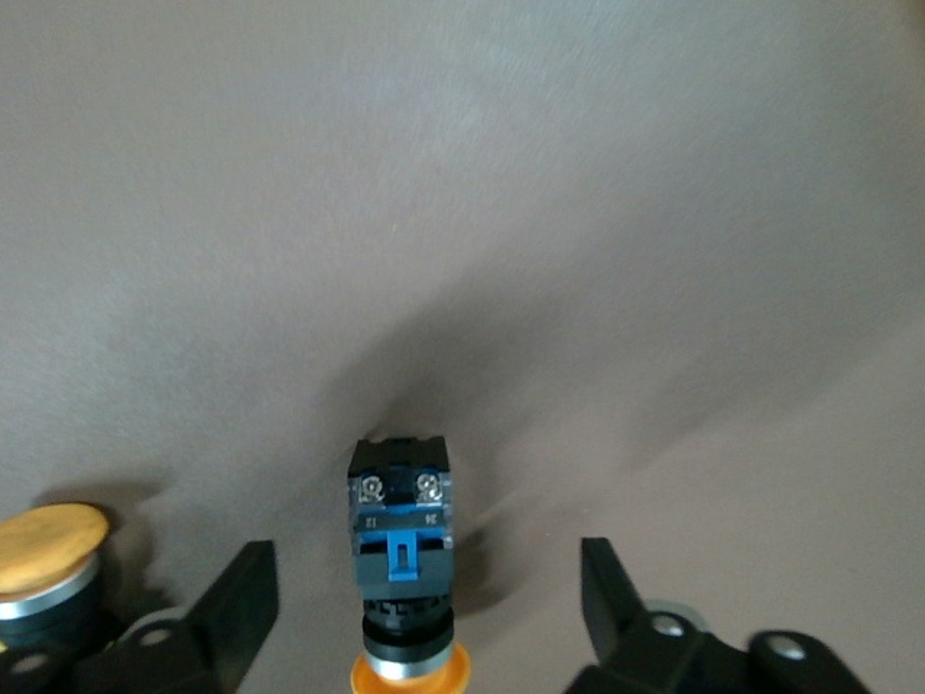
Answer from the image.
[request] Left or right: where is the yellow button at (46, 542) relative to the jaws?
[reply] left
